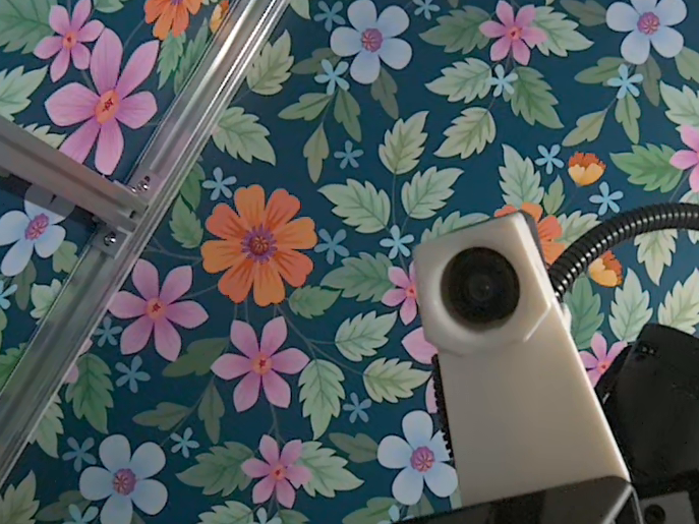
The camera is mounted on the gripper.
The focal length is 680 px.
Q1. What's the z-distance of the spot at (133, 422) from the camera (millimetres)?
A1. 735 mm.

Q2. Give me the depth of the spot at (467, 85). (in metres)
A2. 0.739 m.

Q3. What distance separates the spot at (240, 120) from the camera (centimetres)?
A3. 77.1 cm.

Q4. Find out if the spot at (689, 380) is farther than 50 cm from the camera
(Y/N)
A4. N.

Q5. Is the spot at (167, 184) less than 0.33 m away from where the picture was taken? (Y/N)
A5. N.

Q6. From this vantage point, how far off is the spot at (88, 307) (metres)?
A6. 0.742 m.

